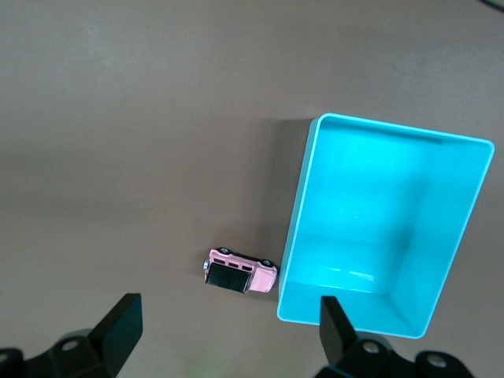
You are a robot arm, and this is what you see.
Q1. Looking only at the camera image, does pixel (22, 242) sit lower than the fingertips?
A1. no

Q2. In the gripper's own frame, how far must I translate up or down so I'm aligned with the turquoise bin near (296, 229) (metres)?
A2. down: 0.024 m

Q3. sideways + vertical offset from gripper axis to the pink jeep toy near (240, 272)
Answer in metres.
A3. left: 0.009 m, then down: 0.121 m

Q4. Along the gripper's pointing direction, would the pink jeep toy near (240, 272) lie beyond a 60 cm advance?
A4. no

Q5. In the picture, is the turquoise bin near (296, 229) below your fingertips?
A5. no

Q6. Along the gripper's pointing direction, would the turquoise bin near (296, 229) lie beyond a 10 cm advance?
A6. yes

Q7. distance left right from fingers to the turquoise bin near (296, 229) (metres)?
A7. right: 0.072 m

